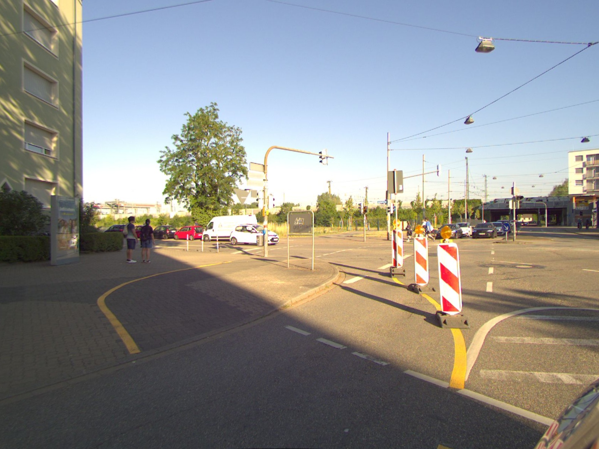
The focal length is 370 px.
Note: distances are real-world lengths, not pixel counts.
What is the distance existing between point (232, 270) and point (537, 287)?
25.2 feet

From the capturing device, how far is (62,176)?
2197 centimetres

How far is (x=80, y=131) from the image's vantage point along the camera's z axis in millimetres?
23960

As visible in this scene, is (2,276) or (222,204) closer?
(2,276)

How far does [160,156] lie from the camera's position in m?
44.6

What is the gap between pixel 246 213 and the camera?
34.5m

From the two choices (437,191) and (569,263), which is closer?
(569,263)

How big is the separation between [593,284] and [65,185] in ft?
83.0

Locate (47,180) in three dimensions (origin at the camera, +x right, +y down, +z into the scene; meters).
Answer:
(-14.54, -2.42, 20.74)

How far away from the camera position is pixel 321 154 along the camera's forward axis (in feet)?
75.7

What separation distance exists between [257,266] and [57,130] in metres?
17.4

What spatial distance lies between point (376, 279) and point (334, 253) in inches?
326

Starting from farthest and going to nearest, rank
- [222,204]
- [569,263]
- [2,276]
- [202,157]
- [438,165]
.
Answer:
[222,204] > [202,157] > [438,165] > [569,263] > [2,276]

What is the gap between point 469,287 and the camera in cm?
860

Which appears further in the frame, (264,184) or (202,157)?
(202,157)

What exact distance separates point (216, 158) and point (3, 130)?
29449 mm

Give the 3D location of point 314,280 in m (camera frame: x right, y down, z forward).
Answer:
(0.35, 1.31, 8.99)

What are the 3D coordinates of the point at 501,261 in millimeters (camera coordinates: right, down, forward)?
(6749, 1197, 12831)

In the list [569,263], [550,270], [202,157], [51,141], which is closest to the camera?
[550,270]

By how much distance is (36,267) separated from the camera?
37.9ft

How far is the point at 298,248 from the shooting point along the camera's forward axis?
843 inches

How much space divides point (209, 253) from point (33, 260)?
7.61 metres

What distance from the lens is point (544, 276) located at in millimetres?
9931
